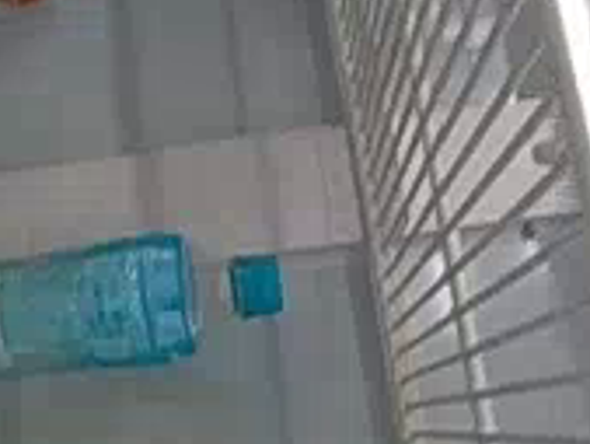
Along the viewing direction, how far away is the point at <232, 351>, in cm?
Approximately 51cm
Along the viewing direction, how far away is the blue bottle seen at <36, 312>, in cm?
Approximately 35cm
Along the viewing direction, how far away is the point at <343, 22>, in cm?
Approximately 53cm
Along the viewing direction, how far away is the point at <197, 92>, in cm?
Approximately 55cm
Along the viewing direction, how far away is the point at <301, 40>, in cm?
Approximately 56cm
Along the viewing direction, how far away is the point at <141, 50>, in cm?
Approximately 56cm
